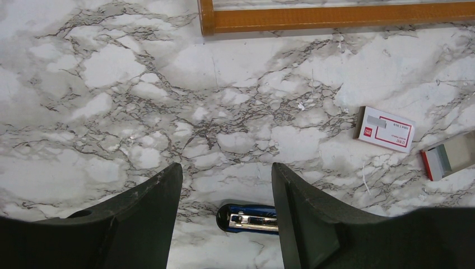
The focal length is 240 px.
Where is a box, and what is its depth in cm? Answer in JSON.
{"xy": [385, 130], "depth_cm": 27.7}
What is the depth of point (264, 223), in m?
0.237
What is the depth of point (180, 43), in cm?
25.0
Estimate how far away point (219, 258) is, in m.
0.257
